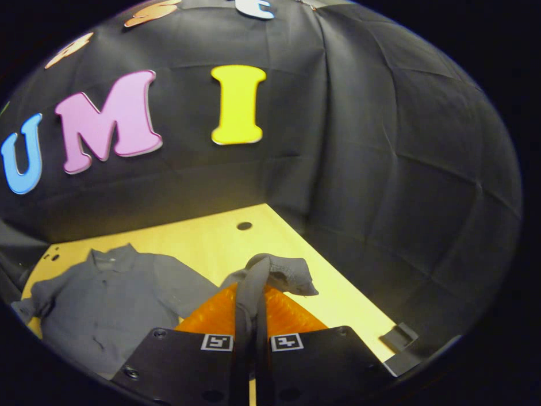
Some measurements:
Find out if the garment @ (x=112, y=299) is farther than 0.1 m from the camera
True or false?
true

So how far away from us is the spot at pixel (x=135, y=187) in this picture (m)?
0.446

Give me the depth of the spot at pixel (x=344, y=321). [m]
0.252

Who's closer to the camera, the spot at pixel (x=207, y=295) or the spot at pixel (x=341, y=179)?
spot at pixel (x=207, y=295)

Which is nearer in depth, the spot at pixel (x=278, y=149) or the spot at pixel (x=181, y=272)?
spot at pixel (x=181, y=272)

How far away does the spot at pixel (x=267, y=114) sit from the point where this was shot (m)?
0.516

